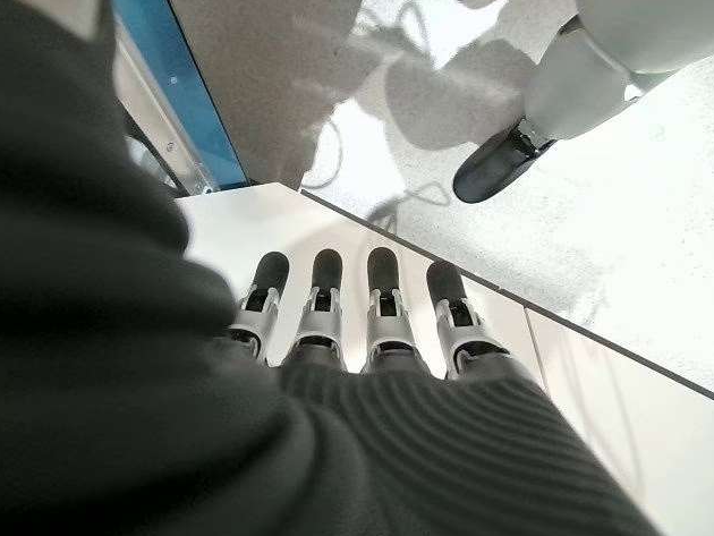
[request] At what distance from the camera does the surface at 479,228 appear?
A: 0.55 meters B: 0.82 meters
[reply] A: 0.55 meters
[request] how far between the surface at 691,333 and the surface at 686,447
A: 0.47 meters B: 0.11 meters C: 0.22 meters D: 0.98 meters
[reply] C: 0.22 meters
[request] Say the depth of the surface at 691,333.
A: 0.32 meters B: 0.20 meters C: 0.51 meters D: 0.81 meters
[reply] C: 0.51 meters
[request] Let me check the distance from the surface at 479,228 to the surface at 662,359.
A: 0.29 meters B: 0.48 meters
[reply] A: 0.29 meters
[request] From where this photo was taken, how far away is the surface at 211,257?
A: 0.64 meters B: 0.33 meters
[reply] B: 0.33 meters
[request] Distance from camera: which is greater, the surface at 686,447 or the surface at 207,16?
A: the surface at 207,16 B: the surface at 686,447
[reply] A: the surface at 207,16
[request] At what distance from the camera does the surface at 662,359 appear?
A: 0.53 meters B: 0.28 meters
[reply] A: 0.53 meters
